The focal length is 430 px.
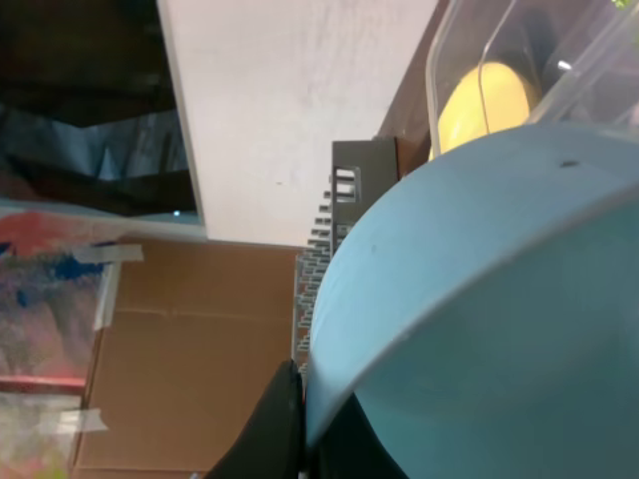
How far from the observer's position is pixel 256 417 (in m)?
0.072

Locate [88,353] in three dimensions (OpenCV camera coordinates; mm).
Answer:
(-603, 297, 1101)

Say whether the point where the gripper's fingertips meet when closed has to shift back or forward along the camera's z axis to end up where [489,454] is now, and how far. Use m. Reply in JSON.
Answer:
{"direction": "forward", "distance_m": 0.052}

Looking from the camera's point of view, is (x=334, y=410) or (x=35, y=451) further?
(x=35, y=451)

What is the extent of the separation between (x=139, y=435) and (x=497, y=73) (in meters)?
1.094

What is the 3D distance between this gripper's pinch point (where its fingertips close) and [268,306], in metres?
1.140

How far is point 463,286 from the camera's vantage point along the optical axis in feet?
0.207

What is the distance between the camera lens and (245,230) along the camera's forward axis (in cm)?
121.7

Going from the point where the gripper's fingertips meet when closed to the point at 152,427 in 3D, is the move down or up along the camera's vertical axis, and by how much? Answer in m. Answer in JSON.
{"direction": "down", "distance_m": 0.433}

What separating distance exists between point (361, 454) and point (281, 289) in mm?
1191

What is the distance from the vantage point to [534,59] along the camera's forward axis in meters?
0.298

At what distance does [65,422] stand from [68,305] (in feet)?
0.976

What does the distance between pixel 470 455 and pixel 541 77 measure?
26.4cm

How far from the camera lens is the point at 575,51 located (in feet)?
0.928

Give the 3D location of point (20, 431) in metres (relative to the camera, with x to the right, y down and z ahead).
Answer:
(-0.726, 0.467, 1.015)

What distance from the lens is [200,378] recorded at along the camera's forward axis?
43.83 inches

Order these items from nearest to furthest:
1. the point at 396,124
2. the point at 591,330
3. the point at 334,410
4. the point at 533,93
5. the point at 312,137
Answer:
1. the point at 334,410
2. the point at 591,330
3. the point at 533,93
4. the point at 396,124
5. the point at 312,137

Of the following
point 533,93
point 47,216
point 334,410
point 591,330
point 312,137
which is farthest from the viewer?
point 47,216

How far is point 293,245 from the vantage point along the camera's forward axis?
1.304 metres

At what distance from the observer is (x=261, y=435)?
0.217ft

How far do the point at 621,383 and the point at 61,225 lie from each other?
1.373m

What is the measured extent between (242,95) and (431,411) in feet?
2.235

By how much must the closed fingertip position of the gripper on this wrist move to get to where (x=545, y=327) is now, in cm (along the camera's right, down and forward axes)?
(8.0, -0.5, 5.3)

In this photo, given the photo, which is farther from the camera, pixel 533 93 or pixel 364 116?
pixel 364 116

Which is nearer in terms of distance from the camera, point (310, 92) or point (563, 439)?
point (563, 439)

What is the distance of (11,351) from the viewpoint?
3.537 feet

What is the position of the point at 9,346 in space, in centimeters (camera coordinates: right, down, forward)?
(-80.2, 27.8, 108.2)
